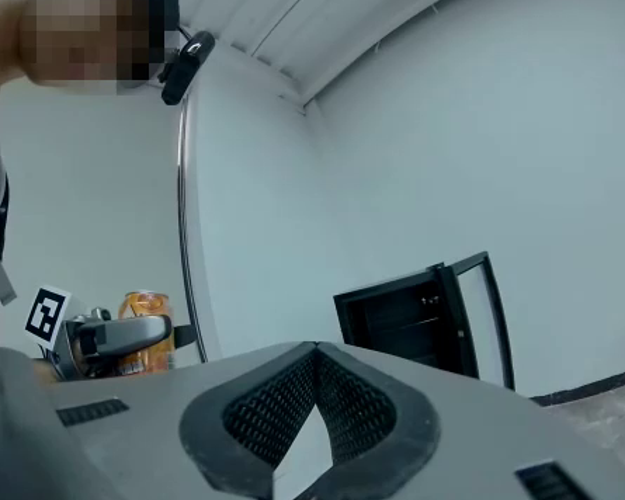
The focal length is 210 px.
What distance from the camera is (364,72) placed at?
1432 millimetres

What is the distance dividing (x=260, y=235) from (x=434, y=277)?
833mm

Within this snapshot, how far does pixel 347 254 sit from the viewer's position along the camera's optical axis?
157.0 cm

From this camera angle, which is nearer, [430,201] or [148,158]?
[148,158]

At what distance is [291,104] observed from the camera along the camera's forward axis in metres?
1.73

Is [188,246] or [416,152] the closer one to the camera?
[188,246]

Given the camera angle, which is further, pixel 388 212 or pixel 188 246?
pixel 388 212

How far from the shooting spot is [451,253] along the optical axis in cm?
114.7

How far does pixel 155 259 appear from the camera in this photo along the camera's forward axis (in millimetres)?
910

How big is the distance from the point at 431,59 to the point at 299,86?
117.5cm

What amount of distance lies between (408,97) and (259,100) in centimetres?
112.5

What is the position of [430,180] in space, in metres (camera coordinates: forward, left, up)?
(1.204, -0.750, 0.440)

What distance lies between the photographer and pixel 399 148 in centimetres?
131.8

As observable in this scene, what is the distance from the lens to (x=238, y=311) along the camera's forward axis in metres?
0.88

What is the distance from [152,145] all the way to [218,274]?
90.7 centimetres

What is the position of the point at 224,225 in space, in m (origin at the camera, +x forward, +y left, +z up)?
(0.961, 0.420, 0.115)

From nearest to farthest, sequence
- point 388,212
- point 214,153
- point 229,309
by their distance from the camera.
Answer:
point 229,309 → point 214,153 → point 388,212

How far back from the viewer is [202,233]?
873 mm

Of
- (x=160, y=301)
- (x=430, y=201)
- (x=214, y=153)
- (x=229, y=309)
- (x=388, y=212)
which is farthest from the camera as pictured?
(x=388, y=212)

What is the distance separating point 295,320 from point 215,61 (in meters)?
1.83

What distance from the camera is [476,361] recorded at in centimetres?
50.9

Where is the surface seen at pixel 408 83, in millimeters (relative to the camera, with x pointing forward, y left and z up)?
(1216, -692, 1210)

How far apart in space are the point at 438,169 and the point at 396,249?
0.59 m
